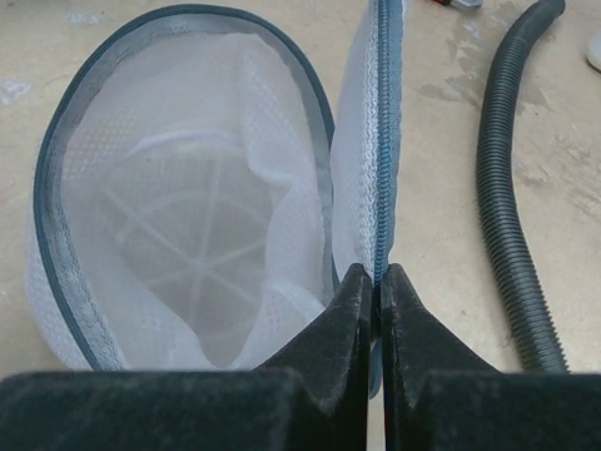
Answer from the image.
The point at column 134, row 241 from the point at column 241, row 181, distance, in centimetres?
6
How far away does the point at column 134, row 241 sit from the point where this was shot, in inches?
10
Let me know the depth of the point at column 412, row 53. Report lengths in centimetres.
42
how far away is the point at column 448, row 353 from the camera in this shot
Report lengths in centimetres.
8
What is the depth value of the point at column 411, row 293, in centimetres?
12
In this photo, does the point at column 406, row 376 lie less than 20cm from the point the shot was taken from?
yes
